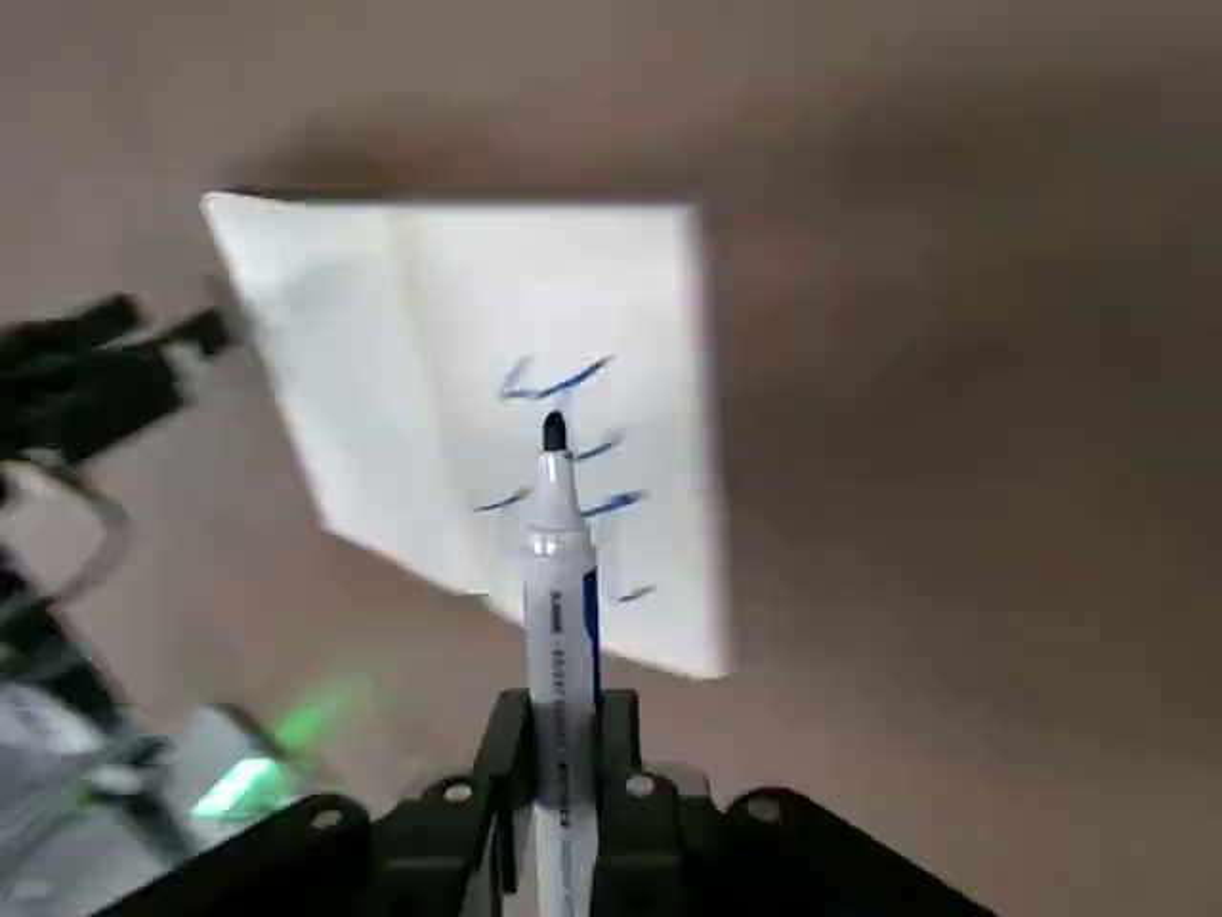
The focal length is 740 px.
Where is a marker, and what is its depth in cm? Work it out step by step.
Pixel: (562, 581)
Opposite edges: (529, 665), (597, 662)
Span in the image = √((597 − 529)² + (665 − 662)²) = 68 px
Real span ≈ 1.3 cm
Depth = focal length × real span / span in the image = 740 × 1.3 / 68 = 14.1 cm
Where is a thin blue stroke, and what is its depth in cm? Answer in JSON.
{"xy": [510, 390], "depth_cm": 31.3}
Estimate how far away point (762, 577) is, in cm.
29.5
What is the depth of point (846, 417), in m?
0.24
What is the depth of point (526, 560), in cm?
13.6
